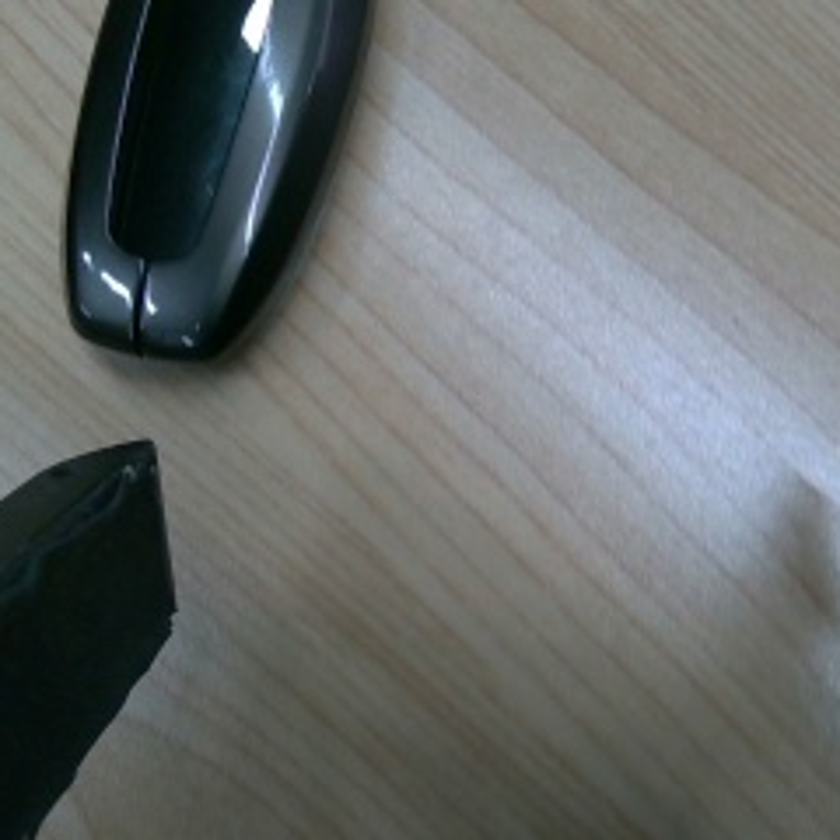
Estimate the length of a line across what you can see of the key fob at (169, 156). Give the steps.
Actual span ≈ 3.7 cm
Edges: (77, 133), (321, 195)
Span in the image = √((321 − 77)² + (195 − 133)²) = 252 px
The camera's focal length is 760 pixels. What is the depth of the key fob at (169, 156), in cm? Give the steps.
Distance = focal length × actual span ÷ span in the image = 760 × 3.7 ÷ 252 = 11.2 cm
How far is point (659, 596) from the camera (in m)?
0.113
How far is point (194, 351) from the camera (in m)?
0.111
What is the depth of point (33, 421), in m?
0.123
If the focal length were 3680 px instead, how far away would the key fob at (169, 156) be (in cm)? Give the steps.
Distance = focal length × actual span ÷ span in the image = 3680 × 3.7 ÷ 252 = 54.0 cm
